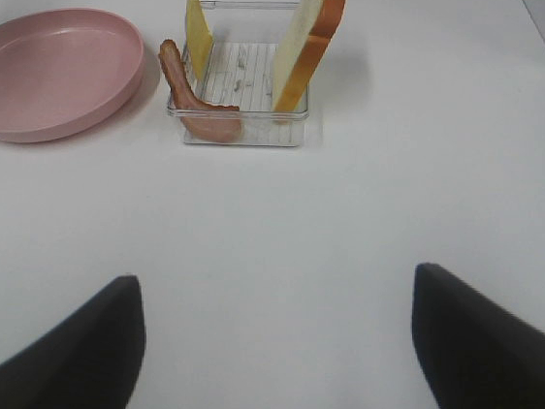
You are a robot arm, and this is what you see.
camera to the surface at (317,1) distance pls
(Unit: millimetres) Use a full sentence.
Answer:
Along the camera's viewing axis, the surface at (317,1) is 420 millimetres out.
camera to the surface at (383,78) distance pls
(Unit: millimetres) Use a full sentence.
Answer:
Along the camera's viewing axis, the surface at (383,78) is 534 millimetres out.
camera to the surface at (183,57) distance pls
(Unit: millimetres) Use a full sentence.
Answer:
Along the camera's viewing axis, the surface at (183,57) is 495 millimetres out.
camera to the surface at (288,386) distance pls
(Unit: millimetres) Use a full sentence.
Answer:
Along the camera's viewing axis, the surface at (288,386) is 342 millimetres out.
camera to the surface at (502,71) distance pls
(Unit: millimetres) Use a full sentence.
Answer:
Along the camera's viewing axis, the surface at (502,71) is 536 millimetres out.
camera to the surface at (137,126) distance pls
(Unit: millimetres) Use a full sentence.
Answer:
Along the camera's viewing axis, the surface at (137,126) is 496 millimetres out.
